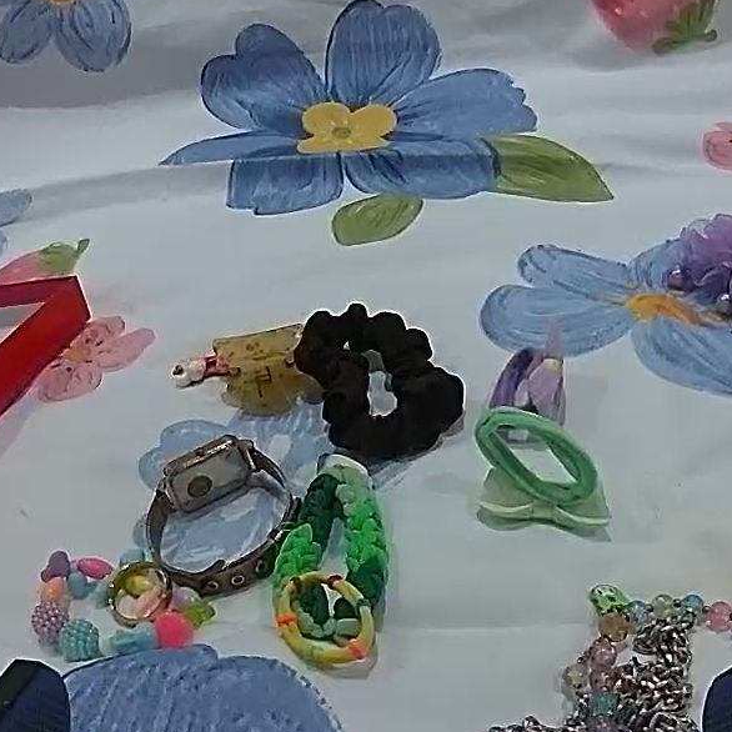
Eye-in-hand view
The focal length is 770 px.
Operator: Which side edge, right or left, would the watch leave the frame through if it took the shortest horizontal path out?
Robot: left
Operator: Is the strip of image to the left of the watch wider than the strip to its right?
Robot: no
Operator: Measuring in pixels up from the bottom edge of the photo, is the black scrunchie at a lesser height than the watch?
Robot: no
